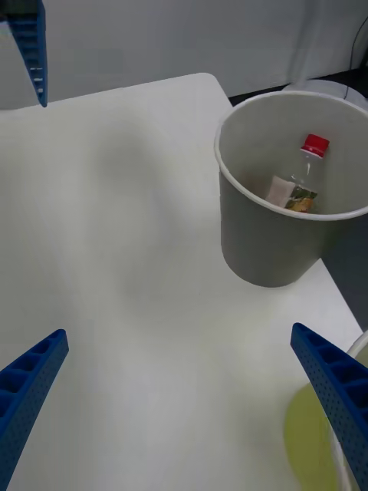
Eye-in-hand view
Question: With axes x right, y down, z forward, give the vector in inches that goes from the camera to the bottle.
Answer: (7.9, -4.5, 18.8)

